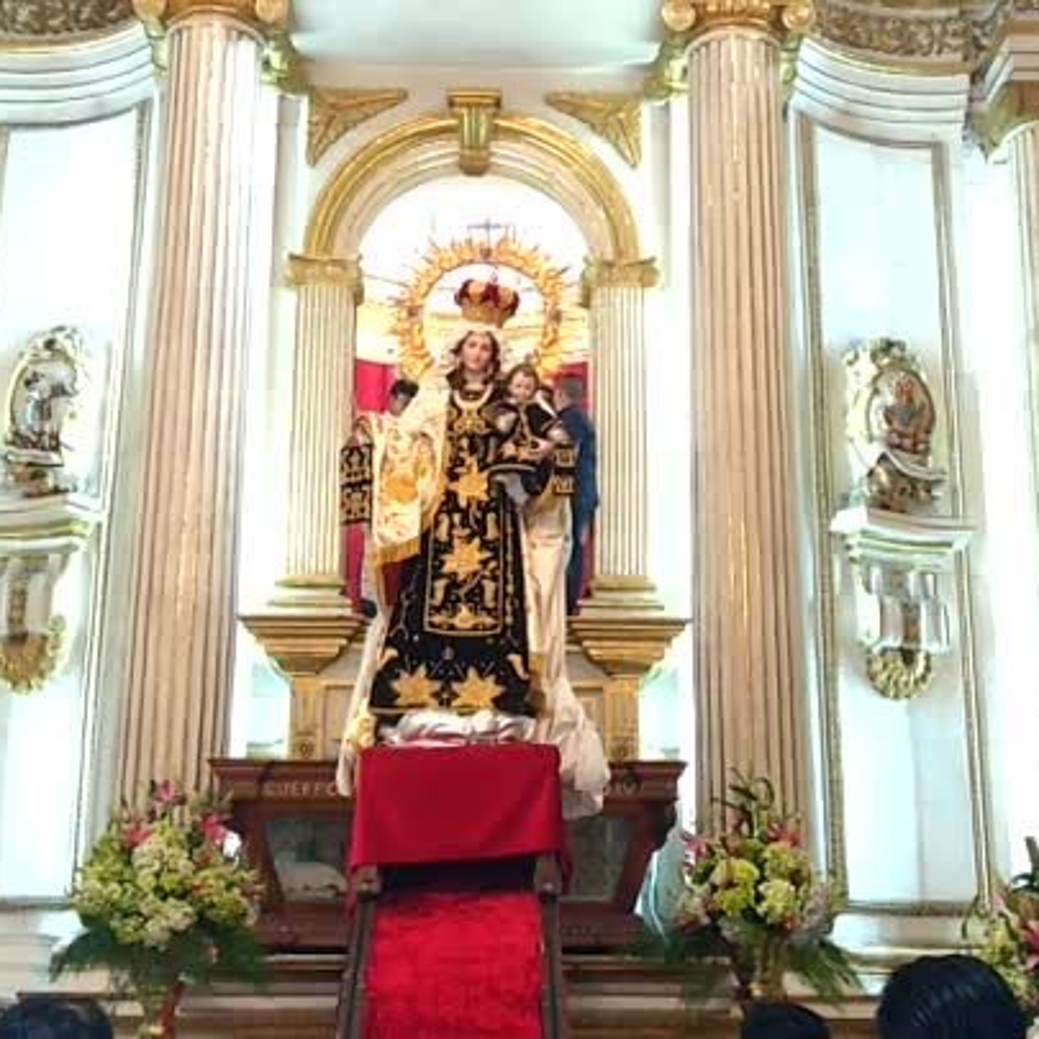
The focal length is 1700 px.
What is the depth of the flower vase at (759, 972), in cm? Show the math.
Edges: (759, 945), (759, 1002)
Real size ≈ 22.7 cm
Size in the image = 1002 − 945 = 57 px
Depth = focal length × real size ÷ size in the image = 1700 × 22.7 ÷ 57 = 677.0 cm
